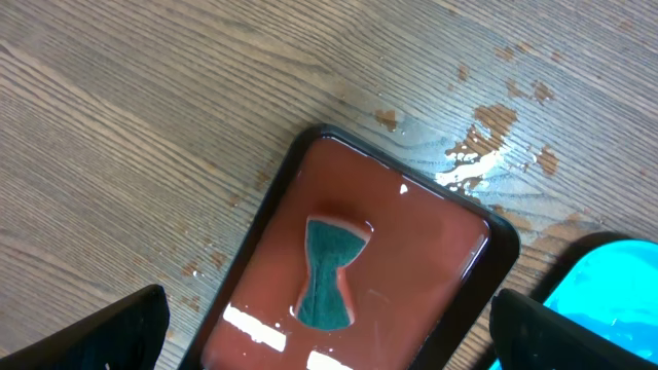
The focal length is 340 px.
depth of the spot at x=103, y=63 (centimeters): 30
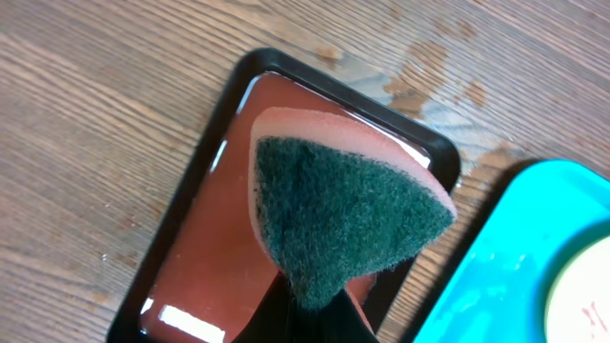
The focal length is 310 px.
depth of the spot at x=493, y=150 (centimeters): 28
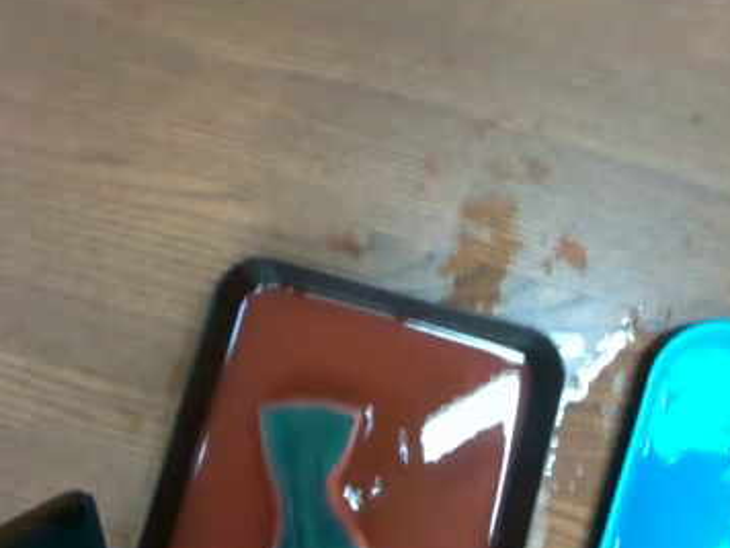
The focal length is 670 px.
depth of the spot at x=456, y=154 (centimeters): 40
